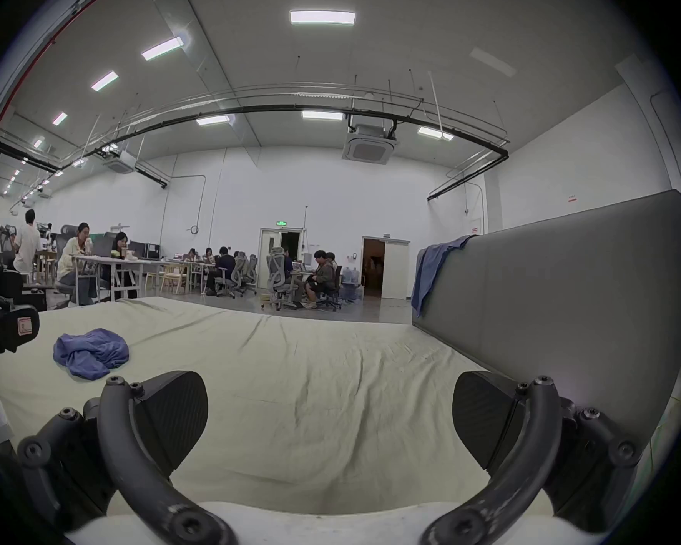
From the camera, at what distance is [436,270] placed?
41.47 inches

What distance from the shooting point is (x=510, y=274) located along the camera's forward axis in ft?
1.926

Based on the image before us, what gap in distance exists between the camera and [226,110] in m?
3.029

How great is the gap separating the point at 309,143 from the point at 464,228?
667.0 cm

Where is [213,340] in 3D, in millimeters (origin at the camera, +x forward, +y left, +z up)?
(741, 499, -272)

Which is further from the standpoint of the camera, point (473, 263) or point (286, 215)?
point (286, 215)

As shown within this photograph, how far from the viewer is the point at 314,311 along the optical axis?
422.7 cm

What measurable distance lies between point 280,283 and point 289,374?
11.299ft

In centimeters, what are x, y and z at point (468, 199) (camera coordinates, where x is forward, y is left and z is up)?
(738.7, -506.9, 281.9)

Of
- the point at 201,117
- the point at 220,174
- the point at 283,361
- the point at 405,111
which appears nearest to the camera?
the point at 283,361

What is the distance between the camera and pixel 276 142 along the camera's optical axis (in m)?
6.750

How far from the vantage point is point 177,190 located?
666.1cm

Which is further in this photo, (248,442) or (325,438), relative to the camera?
(325,438)

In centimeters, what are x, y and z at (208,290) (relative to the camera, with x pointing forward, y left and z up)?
(447.0, 307.6, -44.3)

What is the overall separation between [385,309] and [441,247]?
4356mm

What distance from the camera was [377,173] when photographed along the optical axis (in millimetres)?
7331

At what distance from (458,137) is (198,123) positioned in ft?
27.644

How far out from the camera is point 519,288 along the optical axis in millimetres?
540

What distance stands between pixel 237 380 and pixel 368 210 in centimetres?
734.3

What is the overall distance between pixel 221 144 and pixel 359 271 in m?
7.059

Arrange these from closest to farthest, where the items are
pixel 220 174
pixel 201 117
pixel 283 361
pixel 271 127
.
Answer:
pixel 283 361 < pixel 201 117 < pixel 271 127 < pixel 220 174

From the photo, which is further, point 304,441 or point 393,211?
point 393,211

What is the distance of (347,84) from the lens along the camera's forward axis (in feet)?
12.236
